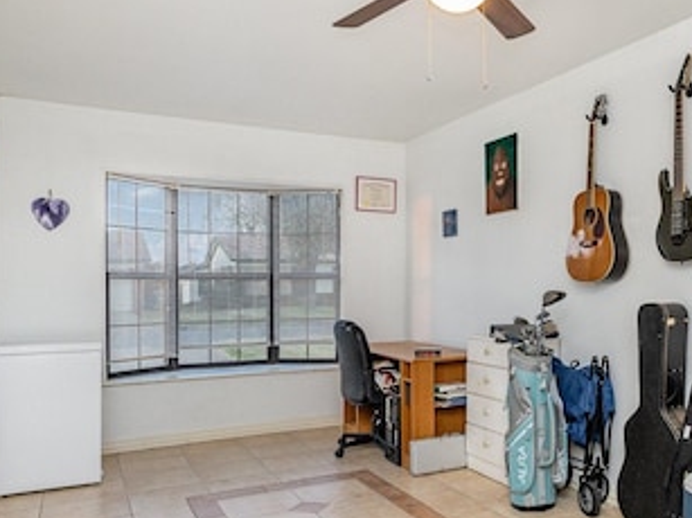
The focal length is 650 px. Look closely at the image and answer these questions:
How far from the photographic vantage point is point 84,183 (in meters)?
5.28

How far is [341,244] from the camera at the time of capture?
19.5 feet

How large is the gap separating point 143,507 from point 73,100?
2.90m

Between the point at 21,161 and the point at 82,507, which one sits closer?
the point at 82,507

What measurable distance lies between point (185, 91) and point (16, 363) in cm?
201

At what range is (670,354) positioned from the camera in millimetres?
2883

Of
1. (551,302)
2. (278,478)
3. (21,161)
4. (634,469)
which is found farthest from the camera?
(21,161)

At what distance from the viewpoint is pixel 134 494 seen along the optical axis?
422cm

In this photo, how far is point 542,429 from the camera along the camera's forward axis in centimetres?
337

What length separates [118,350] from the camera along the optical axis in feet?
17.9

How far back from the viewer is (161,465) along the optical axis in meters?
4.86

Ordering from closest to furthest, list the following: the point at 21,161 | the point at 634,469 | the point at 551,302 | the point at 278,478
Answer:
the point at 634,469, the point at 551,302, the point at 278,478, the point at 21,161

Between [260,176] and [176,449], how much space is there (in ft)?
7.43

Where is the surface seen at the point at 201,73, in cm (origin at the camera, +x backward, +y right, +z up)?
(-436, -83, 114)

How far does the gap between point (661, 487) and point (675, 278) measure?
3.42 feet

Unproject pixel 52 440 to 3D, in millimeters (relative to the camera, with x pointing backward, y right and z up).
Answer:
(-4343, -1711, -1114)

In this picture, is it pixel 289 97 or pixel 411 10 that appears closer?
pixel 411 10

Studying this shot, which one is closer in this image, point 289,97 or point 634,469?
point 634,469

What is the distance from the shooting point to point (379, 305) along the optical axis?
19.7 feet

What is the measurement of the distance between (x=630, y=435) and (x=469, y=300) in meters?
2.03

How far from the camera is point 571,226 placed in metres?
3.79

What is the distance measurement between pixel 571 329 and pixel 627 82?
1.48 meters

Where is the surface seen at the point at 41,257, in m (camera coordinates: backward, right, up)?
(-5.15, -2.07, -0.01)
